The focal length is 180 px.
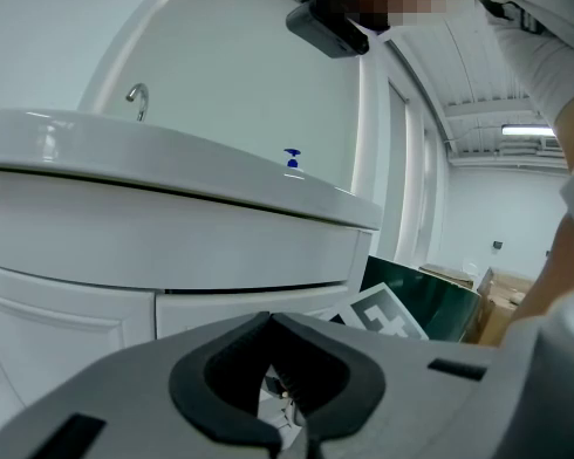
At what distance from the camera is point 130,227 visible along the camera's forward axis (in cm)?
12.2

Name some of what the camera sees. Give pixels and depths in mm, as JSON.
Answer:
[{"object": "sink", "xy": [131, 155], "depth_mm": 104}]

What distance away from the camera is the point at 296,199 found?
211 millimetres

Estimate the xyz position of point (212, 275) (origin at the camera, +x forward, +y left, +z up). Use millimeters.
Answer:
(176, 80, -50)

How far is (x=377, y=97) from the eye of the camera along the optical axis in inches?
47.07

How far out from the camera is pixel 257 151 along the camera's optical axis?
0.847 m

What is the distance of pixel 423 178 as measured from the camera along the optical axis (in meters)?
1.856

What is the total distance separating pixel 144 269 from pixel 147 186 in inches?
3.09

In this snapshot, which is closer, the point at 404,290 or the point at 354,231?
the point at 354,231

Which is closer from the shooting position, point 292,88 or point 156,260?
point 156,260

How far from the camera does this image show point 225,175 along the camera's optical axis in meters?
0.155

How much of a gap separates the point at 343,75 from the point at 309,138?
772mm

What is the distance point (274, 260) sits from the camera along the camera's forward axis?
0.219 m

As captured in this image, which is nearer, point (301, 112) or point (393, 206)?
point (301, 112)

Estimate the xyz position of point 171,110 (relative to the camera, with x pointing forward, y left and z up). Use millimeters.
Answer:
(573, 485, 518)

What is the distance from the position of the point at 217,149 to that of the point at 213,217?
66 mm

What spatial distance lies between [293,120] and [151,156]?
1028 millimetres

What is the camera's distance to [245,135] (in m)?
0.793
